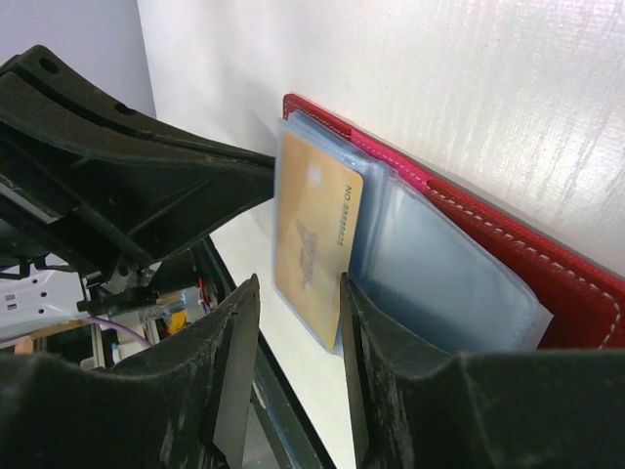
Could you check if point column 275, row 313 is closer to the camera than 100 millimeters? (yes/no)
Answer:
No.
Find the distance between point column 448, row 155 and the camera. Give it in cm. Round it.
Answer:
11 centimeters.
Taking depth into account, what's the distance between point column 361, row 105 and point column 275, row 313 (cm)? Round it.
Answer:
19 centimeters.
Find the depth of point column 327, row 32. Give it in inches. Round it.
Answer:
6 inches.
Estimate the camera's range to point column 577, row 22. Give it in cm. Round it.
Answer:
7 centimeters.
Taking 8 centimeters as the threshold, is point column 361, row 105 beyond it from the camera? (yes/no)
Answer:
Yes.
